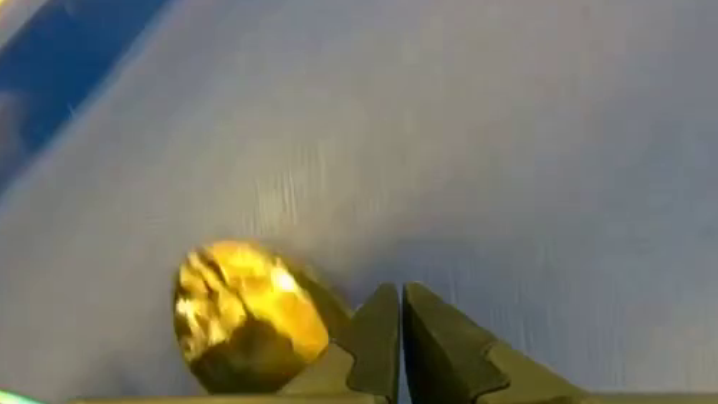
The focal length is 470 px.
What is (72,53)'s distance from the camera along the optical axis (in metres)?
0.128

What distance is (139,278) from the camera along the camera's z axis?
12.5 cm

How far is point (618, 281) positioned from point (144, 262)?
5.11 inches

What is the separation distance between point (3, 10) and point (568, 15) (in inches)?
6.45

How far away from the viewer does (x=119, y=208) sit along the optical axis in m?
0.127

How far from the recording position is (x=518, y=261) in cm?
12.6

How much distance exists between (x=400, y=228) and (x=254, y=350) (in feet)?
0.162

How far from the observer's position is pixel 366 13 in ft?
0.443

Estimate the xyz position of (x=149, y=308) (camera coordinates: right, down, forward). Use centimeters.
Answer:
(-5.7, 2.9, 12.3)

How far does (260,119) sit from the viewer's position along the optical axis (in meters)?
0.131

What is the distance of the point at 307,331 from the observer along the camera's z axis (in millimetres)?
112

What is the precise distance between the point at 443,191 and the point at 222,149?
2.45 inches

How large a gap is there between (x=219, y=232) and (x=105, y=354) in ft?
0.146

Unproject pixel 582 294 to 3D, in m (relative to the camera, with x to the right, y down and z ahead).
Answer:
(0.061, 0.025, 0.125)

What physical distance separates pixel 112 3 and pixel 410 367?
0.122m

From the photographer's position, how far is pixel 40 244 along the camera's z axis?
0.412 ft

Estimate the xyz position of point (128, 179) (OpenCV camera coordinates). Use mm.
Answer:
(-64, -6, 128)

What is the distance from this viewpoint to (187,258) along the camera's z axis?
4.90 inches
